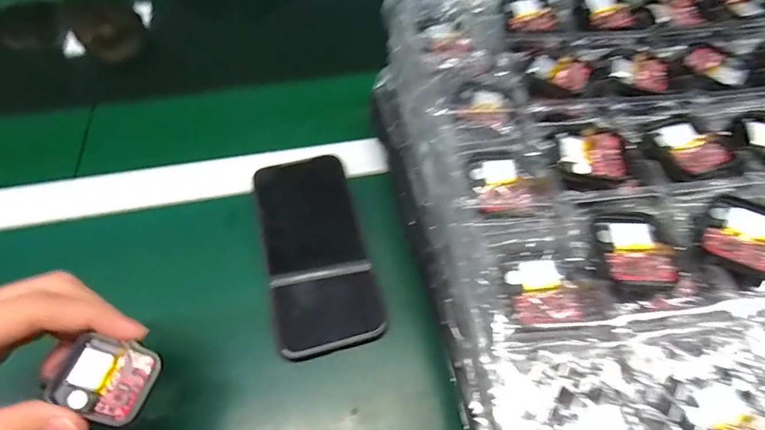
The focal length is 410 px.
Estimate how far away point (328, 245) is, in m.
0.317
